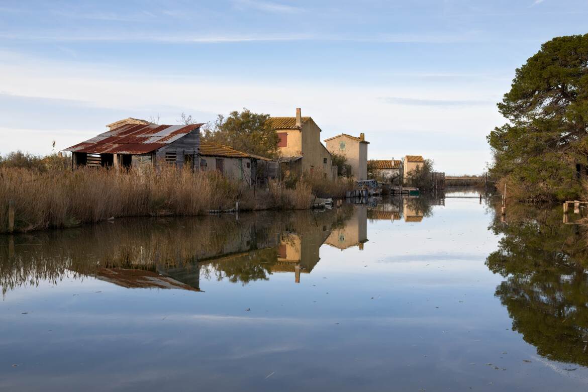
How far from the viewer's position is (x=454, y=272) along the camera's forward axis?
11250 mm

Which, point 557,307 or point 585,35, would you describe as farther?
point 585,35

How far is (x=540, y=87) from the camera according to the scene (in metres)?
32.1

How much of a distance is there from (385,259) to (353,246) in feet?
8.63

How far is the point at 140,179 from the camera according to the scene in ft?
78.6

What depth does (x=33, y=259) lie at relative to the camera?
39.0 ft

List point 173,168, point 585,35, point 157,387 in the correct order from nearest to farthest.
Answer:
point 157,387, point 173,168, point 585,35

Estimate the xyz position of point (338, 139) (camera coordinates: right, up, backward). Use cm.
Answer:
(529, 672, -6694)

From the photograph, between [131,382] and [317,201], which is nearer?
[131,382]

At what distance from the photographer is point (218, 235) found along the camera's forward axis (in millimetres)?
17594

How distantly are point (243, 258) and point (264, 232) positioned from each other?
590 centimetres

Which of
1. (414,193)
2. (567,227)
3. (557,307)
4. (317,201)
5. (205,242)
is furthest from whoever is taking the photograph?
(414,193)

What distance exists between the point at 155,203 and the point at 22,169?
621 cm

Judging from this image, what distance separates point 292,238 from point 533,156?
20612mm

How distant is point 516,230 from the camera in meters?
19.4

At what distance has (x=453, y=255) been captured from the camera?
1389 centimetres

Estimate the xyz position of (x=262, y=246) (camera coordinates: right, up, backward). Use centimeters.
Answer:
(-87, -136, -1531)

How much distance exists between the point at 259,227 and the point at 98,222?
5870 mm

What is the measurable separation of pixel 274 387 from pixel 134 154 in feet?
86.6

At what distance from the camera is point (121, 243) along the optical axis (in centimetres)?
1477

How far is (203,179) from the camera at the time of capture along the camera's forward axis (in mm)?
26141

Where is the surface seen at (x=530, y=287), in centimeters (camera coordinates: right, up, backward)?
(399, -153, -947)

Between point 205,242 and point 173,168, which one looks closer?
point 205,242
